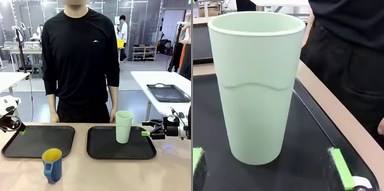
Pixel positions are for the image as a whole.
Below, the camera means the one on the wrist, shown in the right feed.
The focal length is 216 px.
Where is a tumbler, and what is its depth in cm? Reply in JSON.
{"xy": [256, 87], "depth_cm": 18.2}
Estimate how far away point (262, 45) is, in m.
0.158
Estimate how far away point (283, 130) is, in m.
0.236
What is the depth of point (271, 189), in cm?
22.0
